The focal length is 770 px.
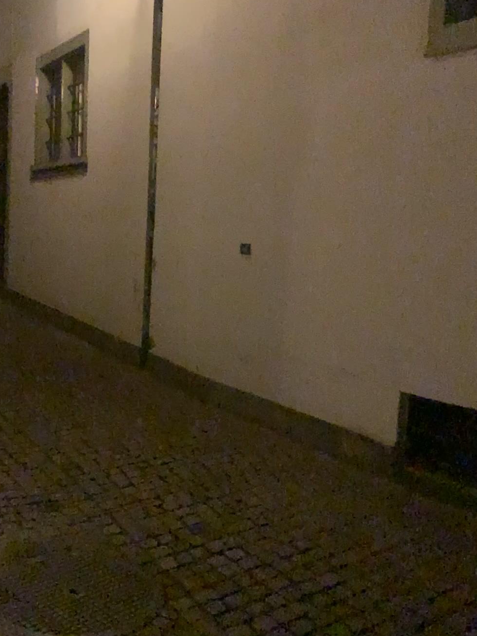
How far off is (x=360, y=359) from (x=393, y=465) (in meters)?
0.64

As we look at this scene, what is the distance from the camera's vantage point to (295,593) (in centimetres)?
326

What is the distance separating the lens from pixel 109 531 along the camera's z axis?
3743mm

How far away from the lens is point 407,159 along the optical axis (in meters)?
4.31

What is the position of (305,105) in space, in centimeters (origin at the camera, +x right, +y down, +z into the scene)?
(43, -137, 493)

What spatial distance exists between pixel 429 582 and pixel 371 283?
1810 mm

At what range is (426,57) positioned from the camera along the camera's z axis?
4200mm

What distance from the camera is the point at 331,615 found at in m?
3.09

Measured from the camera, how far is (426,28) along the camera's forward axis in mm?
4200

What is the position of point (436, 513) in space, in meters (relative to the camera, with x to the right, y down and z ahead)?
(0.99, 0.97, 3.95)

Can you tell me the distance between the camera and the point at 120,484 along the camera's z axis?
4322mm

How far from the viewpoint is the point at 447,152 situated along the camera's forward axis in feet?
13.4

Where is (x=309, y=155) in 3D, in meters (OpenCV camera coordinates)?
(0.45, -1.04, 4.93)

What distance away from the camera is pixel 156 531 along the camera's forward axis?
12.4 feet
